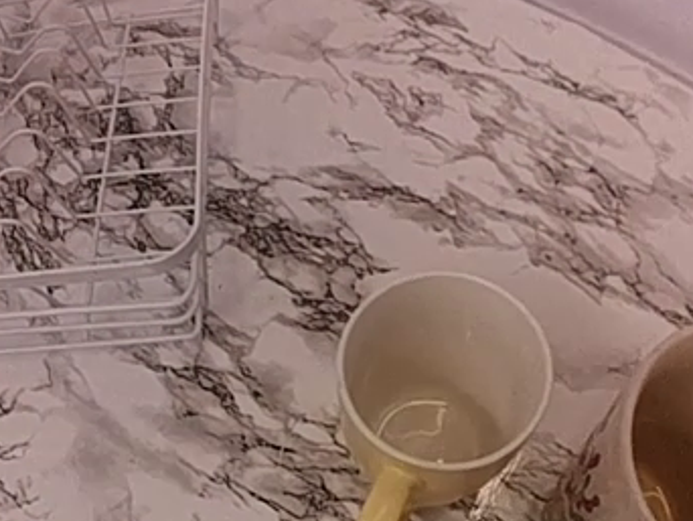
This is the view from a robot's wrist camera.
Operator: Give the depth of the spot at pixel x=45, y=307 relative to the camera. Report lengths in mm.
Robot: 385mm or so.
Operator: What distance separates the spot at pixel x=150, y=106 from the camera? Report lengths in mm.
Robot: Somewhere near 469mm.
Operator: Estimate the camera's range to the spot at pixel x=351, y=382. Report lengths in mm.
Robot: About 265mm.
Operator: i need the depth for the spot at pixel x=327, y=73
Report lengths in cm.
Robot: The depth is 48cm.
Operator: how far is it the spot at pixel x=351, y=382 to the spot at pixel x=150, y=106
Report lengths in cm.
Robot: roughly 29cm
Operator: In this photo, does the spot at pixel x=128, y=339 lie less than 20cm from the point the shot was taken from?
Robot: Nope.
